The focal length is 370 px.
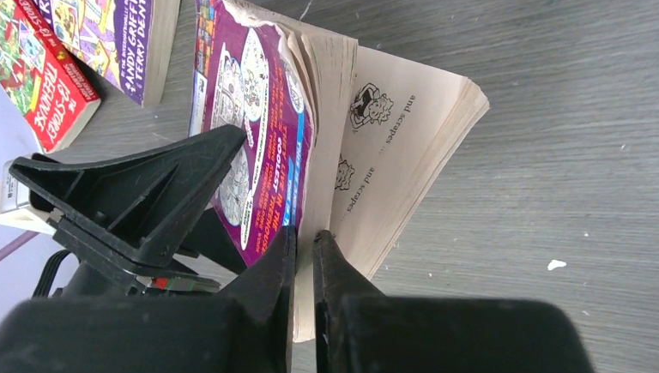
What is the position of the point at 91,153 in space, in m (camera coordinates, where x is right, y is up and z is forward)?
(-0.287, 0.040, 0.433)

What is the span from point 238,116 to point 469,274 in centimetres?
19.9

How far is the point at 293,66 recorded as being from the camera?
4.85 inches

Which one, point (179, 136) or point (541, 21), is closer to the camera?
point (541, 21)

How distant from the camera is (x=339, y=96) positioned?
0.132 meters

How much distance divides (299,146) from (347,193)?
35 millimetres

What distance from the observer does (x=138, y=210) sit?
0.572ft

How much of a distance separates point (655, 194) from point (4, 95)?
706 millimetres

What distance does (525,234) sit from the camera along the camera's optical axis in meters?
0.249

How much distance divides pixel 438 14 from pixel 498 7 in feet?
0.108

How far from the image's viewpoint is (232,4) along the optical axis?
17.1 cm

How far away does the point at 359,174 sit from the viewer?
0.158 metres

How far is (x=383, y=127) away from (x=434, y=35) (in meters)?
0.114

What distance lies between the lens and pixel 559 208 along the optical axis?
0.235m

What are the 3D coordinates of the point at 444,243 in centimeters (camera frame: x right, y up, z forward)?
(8.4, -4.2, 27.6)

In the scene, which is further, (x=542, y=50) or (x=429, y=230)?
(x=429, y=230)

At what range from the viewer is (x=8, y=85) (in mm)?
420

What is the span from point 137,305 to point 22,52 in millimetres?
484

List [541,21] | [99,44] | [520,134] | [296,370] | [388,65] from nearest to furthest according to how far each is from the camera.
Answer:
[296,370]
[388,65]
[541,21]
[520,134]
[99,44]

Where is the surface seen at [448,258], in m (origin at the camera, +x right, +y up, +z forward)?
(0.088, -0.053, 0.278)

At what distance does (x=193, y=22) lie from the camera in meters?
0.308

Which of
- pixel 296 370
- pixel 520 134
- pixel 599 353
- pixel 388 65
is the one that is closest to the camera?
pixel 296 370

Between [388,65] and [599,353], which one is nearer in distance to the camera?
[388,65]
